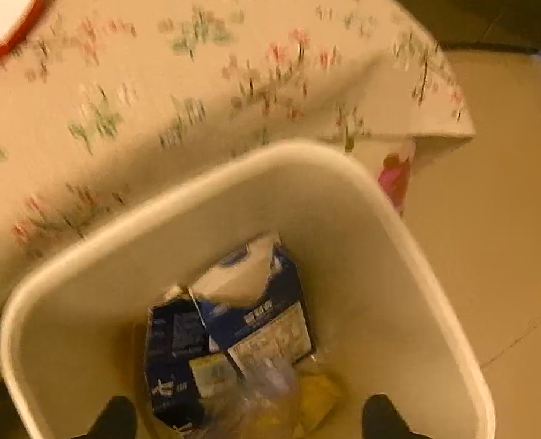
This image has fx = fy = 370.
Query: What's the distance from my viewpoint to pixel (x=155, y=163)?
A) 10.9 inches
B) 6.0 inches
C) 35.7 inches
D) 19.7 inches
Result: B
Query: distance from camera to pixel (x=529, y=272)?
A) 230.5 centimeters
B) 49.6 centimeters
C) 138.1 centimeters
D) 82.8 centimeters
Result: B
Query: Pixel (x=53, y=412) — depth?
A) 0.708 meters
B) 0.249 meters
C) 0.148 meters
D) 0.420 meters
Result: C
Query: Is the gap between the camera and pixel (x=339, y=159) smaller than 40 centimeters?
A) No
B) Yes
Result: B
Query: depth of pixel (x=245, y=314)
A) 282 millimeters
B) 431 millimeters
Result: A
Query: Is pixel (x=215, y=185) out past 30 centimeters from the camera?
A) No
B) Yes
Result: A
